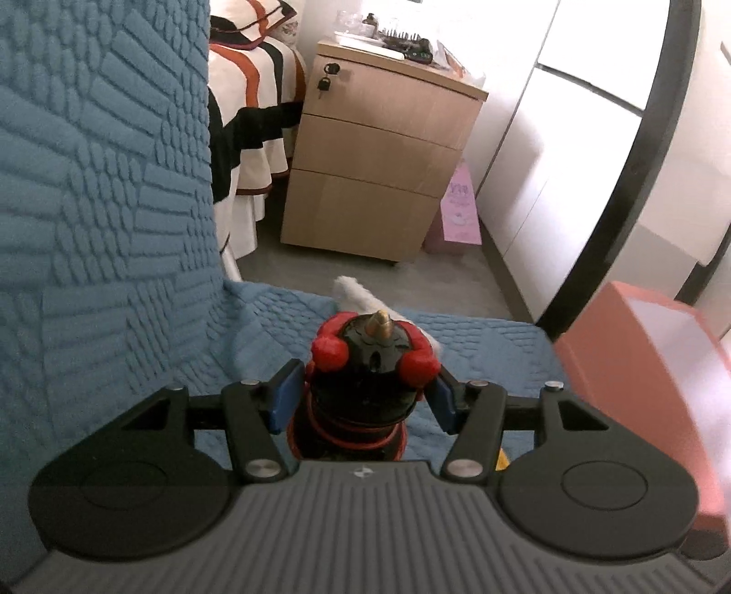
Of the spot at pixel (373, 68) and the black-and-red toy at (373, 366), the more distant from the viewpoint is the spot at pixel (373, 68).
The camera sees the spot at pixel (197, 365) at a depth of 23.5 centimetres.
The z-distance from the camera to the spot at pixel (234, 50) is 46.3 centimetres.
Given the spot at pixel (524, 166) and the spot at pixel (399, 352), the farther one from the lens is the spot at pixel (524, 166).
